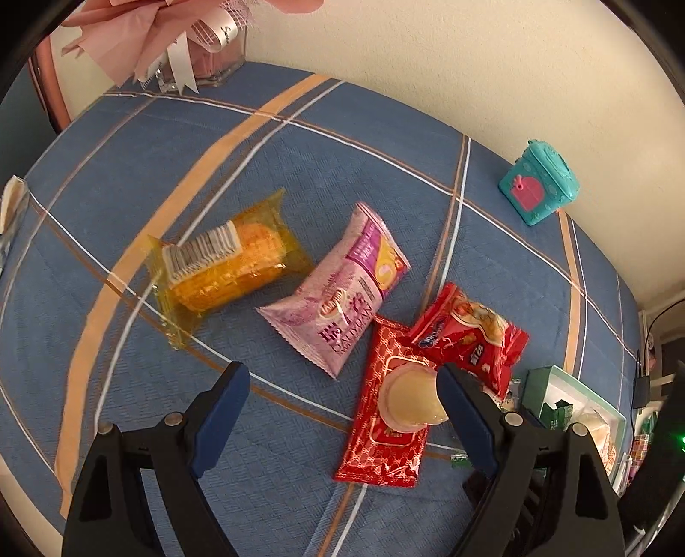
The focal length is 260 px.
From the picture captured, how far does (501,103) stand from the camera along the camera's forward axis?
0.848ft

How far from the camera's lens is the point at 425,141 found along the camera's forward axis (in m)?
0.269

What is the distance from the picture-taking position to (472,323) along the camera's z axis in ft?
0.507

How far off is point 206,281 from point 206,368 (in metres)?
0.062

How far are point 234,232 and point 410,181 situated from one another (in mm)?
179

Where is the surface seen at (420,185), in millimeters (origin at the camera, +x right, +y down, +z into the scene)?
(78, -108, 237)

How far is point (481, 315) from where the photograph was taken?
15.2cm

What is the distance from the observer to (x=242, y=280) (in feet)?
0.467

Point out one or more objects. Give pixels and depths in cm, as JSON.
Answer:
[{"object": "pink packet", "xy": [343, 291], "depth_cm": 14.4}, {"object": "jelly cup", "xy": [413, 396], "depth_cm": 14.1}, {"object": "orange cake pack", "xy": [231, 266], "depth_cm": 13.5}]

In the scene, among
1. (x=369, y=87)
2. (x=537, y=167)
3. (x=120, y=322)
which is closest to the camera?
(x=120, y=322)

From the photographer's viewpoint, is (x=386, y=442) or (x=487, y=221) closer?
(x=386, y=442)

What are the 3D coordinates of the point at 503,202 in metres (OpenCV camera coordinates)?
(0.200, -0.113, 0.266)

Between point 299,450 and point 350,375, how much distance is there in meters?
0.062

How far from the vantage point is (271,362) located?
163mm

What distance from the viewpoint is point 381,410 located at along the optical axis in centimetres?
15.6

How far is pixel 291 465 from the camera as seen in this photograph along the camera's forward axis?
143mm

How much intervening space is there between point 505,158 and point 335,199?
33.2 cm

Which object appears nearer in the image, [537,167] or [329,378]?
[329,378]
